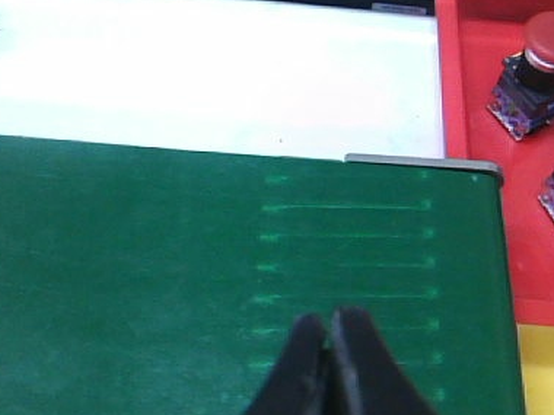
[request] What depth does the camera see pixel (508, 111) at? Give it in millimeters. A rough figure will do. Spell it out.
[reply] Four hundred thirty-one millimetres
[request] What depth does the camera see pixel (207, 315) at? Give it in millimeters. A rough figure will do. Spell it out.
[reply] Three hundred seven millimetres
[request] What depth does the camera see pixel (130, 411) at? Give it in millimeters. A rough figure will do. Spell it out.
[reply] Two hundred eighty-seven millimetres
